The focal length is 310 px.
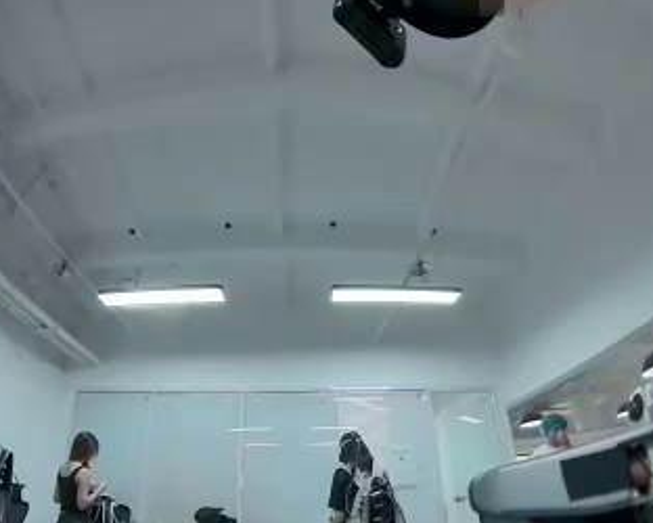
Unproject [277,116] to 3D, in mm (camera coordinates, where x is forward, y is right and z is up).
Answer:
(2486, -364, 1128)

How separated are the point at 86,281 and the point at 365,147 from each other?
8.771 ft

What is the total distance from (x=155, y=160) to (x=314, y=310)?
2392 millimetres

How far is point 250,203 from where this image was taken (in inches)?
121.54

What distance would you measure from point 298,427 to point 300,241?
76.78 inches

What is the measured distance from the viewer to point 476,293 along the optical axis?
3.907m

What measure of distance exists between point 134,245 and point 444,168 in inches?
122.66

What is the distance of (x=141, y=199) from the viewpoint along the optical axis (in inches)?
114.46

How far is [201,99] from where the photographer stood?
2.305 m

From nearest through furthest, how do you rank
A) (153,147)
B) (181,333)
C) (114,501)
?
1. (114,501)
2. (153,147)
3. (181,333)

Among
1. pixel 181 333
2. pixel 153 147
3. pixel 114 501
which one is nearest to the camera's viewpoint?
pixel 114 501

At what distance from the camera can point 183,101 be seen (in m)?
2.288

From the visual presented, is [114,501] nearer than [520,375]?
Yes

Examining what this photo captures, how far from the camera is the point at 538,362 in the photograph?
9.716 ft

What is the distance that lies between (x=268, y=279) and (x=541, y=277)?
3.049m

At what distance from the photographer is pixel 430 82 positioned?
2282mm

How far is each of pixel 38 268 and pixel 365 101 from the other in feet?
11.690

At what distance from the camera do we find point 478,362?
3641mm

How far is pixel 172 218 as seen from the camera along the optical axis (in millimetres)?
3121

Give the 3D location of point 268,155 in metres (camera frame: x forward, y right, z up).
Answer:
(2.735, -0.470, 0.897)

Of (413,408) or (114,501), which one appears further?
(413,408)

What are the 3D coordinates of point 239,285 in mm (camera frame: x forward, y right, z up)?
(3745, -1032, -259)
